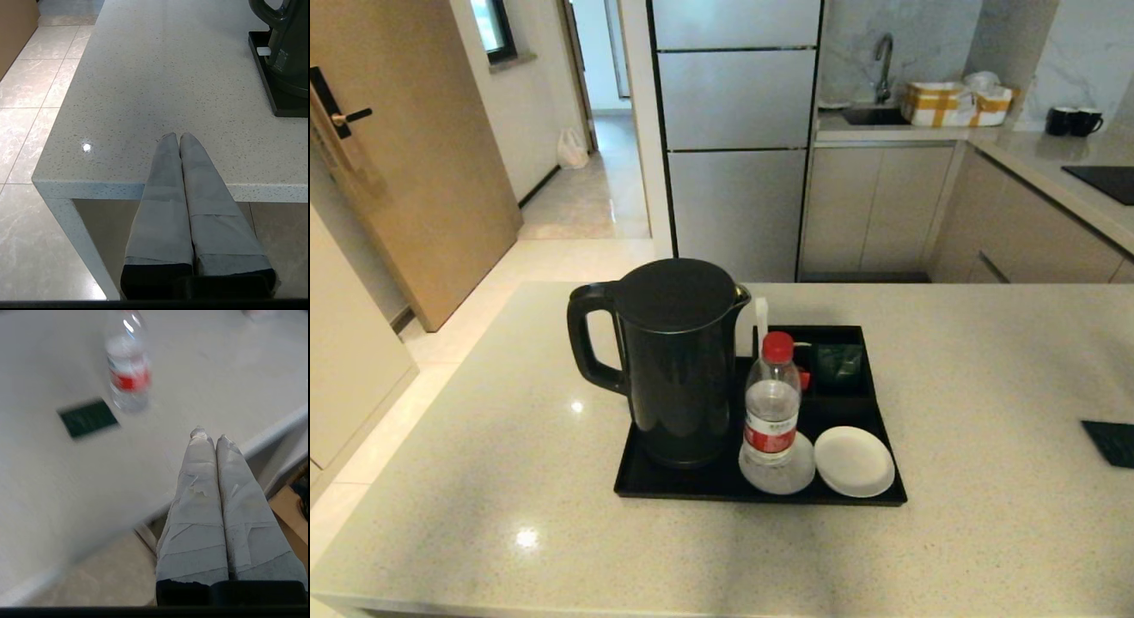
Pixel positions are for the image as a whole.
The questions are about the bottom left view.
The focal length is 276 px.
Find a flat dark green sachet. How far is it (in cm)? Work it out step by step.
Location: (88, 418)
Edges: (65, 426), (111, 411)
Apparent span = sqrt((111 - 65)^2 + (426 - 411)^2) = 48 px
Physical span ≈ 8.4 cm
Depth = focal length * physical span / apparent span = 276 * 8.4 / 48 = 48.3 cm
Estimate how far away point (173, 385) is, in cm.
56.7
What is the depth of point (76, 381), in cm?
53.9
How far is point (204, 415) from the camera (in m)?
0.53
